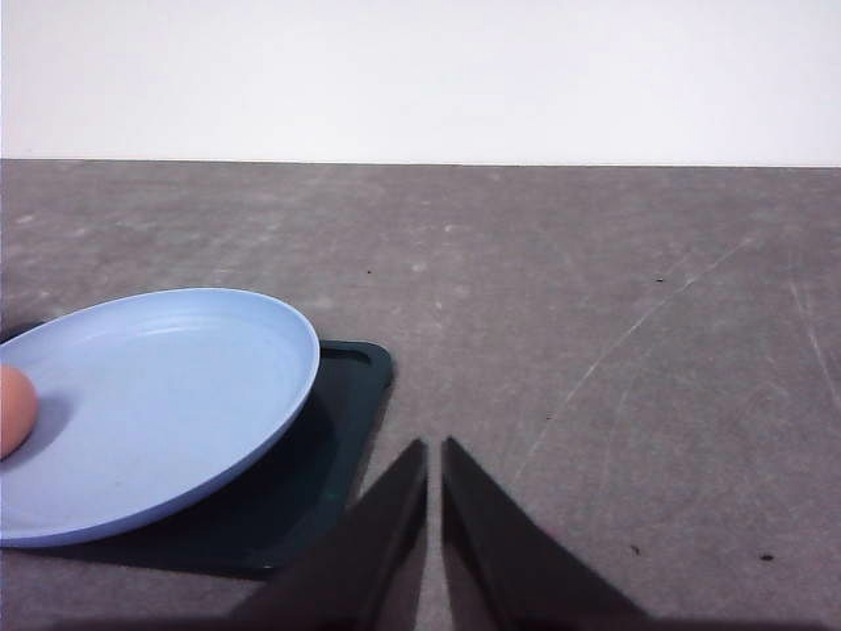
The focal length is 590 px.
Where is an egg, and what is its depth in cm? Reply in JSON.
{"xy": [15, 409], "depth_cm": 28.6}
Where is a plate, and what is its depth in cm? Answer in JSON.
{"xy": [159, 396], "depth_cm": 33.4}
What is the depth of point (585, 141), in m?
0.687
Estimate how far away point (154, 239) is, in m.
0.543
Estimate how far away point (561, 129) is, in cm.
68.5
